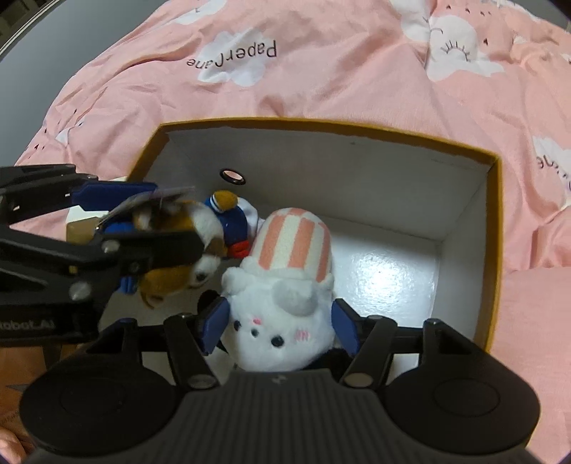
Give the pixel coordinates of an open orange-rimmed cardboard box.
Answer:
(494, 250)

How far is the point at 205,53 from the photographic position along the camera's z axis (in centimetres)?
34.4

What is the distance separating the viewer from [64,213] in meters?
0.271

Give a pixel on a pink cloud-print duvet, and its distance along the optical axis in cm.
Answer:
[357, 71], 23.6 cm

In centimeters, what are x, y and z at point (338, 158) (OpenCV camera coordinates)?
(3.4, -4.8, 15.2)

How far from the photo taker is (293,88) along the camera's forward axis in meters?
0.258

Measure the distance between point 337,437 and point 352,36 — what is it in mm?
336

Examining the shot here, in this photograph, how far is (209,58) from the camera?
1.115 ft

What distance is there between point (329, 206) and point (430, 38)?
28.0cm

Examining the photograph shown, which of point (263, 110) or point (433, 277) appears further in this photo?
point (263, 110)

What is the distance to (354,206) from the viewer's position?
0.642ft

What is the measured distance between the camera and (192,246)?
0.141 metres

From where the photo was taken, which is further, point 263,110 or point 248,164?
point 263,110

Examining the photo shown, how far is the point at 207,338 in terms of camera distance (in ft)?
0.308

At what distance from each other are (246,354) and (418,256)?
15.0cm

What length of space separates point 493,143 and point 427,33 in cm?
17.6

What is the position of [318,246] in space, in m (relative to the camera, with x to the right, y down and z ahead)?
(0.020, 0.005, 0.145)

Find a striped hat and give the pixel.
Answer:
(294, 242)

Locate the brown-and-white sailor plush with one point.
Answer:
[200,227]

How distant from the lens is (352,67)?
0.236 m

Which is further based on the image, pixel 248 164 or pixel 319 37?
pixel 319 37
